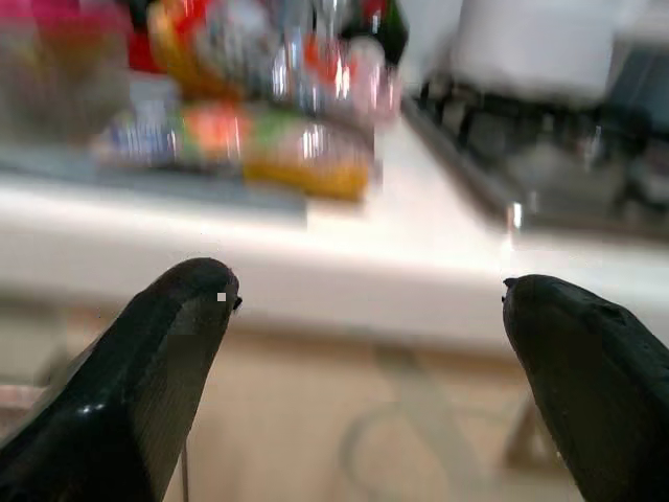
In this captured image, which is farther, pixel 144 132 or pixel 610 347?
pixel 144 132

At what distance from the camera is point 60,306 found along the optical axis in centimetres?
17.8

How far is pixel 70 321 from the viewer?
7.25 inches

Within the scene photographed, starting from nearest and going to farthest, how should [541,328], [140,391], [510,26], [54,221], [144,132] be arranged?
[140,391] < [541,328] < [54,221] < [144,132] < [510,26]

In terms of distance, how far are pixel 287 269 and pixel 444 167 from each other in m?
0.16

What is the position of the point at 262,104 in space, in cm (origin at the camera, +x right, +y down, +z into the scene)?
(-3.4, -7.1, 21.4)

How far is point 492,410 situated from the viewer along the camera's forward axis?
214 mm

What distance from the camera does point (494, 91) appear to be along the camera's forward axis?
0.47 meters

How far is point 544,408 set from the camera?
89 millimetres

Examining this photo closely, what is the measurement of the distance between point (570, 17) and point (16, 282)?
508mm

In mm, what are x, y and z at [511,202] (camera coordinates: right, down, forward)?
(93, -22, 217)

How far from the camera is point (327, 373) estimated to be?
0.660ft

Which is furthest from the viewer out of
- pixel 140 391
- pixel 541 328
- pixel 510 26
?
pixel 510 26

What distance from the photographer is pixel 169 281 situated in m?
0.08

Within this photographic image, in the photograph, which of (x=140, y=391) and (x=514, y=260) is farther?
(x=514, y=260)

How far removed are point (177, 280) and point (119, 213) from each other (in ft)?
0.35

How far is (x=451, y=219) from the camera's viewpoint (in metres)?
0.21

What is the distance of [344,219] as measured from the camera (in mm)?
197

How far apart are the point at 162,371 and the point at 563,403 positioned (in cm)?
7.4

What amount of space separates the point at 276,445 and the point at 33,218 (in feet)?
0.52

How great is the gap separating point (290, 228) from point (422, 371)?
0.304 feet

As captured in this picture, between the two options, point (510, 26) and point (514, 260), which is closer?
point (514, 260)

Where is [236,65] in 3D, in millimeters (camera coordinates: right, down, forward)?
(-43, -82, 193)
